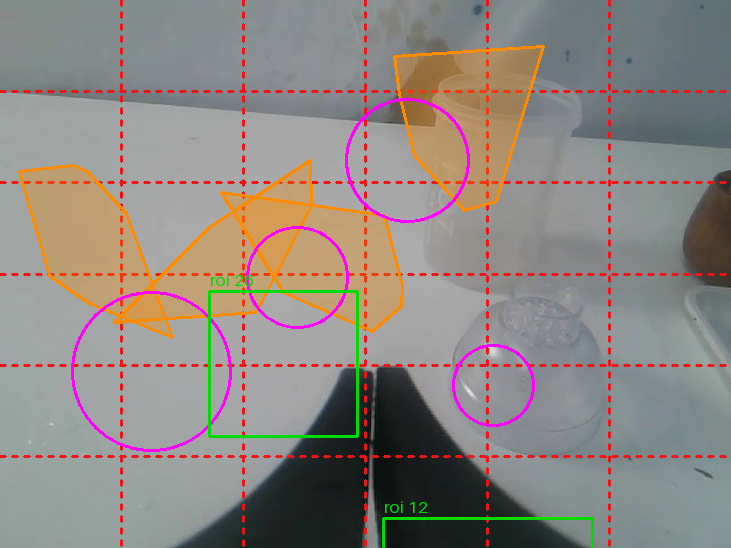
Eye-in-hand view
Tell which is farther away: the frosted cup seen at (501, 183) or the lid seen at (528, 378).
the frosted cup
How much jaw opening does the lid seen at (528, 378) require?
approximately 8.4 centimeters
